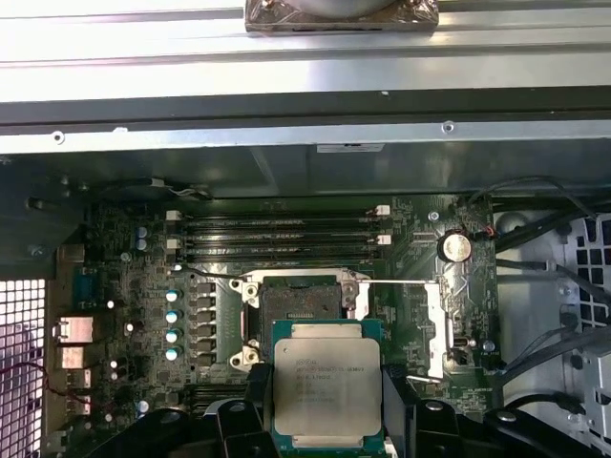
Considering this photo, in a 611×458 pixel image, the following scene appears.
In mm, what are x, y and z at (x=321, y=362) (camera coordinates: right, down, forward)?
(7, 52, 152)

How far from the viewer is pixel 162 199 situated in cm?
28.1

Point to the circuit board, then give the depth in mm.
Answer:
(135, 277), 279 mm

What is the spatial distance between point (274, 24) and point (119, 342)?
274 mm

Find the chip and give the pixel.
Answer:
[326, 386]

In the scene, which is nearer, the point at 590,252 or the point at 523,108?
the point at 523,108

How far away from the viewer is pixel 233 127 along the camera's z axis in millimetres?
133

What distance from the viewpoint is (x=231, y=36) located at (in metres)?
0.313

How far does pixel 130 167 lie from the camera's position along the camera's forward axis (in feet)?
0.678

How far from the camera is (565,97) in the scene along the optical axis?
0.131 meters

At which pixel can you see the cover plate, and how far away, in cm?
[436, 325], 22.8 cm

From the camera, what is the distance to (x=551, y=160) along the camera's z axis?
198 mm

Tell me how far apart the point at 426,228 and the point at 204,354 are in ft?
0.603

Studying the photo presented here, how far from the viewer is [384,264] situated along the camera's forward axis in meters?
0.276

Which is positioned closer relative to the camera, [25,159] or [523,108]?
[523,108]

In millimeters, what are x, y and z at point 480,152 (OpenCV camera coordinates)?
(85, -39, 180)

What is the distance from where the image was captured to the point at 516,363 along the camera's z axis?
0.231 meters

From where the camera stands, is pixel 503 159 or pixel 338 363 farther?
pixel 503 159

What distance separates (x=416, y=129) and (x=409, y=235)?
155 mm

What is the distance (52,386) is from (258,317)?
5.50 inches
